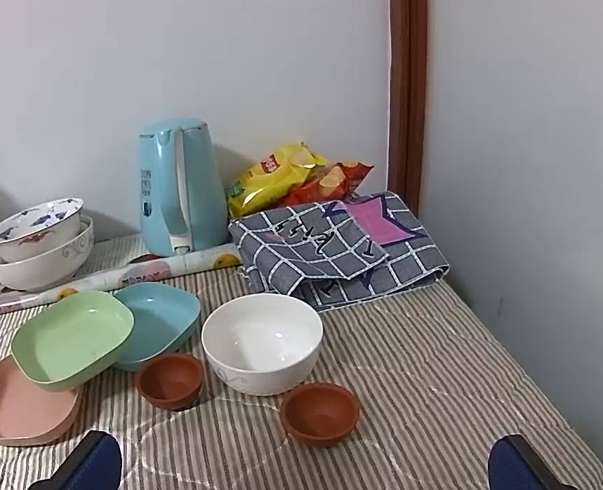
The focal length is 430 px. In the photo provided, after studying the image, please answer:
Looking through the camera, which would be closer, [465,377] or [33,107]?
[465,377]

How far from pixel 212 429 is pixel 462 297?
546 mm

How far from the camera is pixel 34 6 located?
548mm

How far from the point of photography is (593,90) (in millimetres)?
400

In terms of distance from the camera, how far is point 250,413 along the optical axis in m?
0.399

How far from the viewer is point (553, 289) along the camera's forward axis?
52.5 centimetres

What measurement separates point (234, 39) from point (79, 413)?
2.041 feet

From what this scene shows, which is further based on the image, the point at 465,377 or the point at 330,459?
the point at 465,377

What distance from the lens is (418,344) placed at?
1.579 ft

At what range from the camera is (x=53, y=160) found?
67.1cm

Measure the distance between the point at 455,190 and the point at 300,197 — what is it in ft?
0.909

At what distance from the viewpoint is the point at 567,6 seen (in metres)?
0.399

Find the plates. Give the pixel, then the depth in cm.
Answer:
(71, 342), 44.4 cm

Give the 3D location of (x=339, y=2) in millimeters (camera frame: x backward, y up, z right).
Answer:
(-705, 451, 67)

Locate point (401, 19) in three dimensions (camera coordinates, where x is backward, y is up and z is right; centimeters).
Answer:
(-70.9, 42.4, 18.0)

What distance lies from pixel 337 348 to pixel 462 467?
19.7 cm

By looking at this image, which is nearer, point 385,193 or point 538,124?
point 538,124

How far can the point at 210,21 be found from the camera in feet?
2.172
